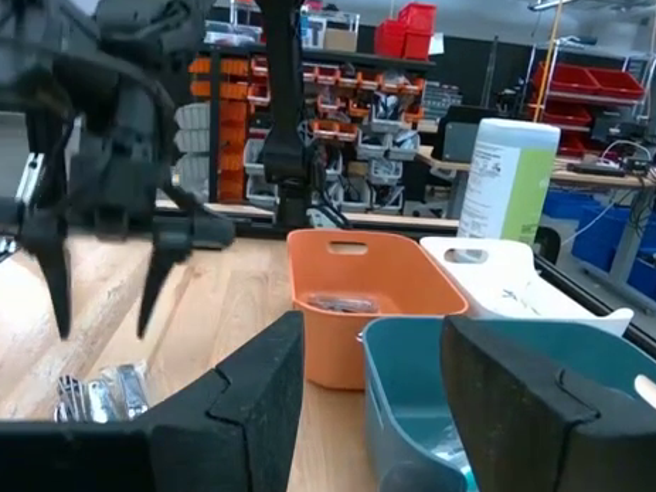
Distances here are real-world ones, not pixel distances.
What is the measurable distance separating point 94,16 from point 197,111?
2454 mm

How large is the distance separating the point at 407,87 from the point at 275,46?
5.868ft

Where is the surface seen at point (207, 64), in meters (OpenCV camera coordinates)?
(-0.669, -1.006, 2.544)

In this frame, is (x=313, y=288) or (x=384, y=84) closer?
(x=313, y=288)

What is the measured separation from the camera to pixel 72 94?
301mm

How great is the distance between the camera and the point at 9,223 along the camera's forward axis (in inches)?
12.02

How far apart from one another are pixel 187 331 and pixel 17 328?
0.506 ft

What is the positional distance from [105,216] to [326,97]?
6.985 ft

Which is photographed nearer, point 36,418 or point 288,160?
point 36,418

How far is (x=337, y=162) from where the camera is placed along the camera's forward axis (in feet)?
7.816

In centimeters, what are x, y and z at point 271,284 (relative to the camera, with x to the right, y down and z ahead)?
(-7.1, 4.8, 57.2)

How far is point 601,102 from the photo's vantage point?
3.206 m

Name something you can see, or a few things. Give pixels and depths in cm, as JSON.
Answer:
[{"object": "clippers", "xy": [108, 397], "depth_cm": 34.5}]

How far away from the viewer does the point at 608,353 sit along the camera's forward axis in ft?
1.139

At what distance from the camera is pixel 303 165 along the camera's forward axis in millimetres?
676

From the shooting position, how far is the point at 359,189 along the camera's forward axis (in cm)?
245.6

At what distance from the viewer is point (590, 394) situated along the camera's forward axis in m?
0.065
